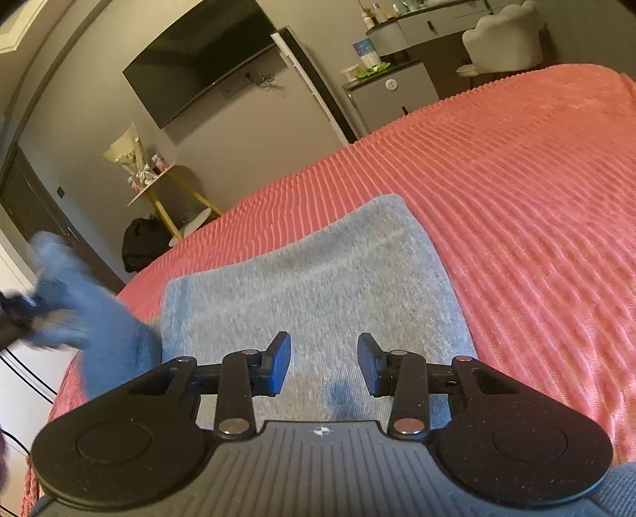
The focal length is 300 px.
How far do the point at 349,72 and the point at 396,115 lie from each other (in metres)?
0.42

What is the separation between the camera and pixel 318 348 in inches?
8.78

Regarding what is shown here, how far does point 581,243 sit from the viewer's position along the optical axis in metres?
0.16

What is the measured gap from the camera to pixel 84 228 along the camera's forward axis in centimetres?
216.7

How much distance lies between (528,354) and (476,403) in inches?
4.54

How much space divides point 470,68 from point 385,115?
0.52 metres

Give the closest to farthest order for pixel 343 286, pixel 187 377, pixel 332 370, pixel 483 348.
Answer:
pixel 187 377, pixel 483 348, pixel 332 370, pixel 343 286

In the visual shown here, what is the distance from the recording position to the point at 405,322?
196mm

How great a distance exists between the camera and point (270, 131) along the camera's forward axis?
1.77m

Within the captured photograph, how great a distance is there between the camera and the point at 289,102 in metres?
1.65

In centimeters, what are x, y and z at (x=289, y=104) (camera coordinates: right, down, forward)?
(-22.3, -108.1, 166.1)

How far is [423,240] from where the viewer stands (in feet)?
0.78

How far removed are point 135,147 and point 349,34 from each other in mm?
1513

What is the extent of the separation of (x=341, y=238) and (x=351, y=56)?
5.372 ft

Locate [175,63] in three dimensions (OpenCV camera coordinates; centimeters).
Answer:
(-94.8, -134.9, 136.6)

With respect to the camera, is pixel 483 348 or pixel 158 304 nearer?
pixel 483 348

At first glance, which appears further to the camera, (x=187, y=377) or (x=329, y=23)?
(x=329, y=23)

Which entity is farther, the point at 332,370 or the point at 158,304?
the point at 158,304

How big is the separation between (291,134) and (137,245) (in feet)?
4.49

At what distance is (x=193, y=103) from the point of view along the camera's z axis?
162.2cm

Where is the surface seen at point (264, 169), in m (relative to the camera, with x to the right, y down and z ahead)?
(-0.412, -0.726, 1.935)

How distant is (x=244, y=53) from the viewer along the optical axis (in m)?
1.37

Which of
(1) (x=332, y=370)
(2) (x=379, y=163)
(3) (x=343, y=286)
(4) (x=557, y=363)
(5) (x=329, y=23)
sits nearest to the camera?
(4) (x=557, y=363)
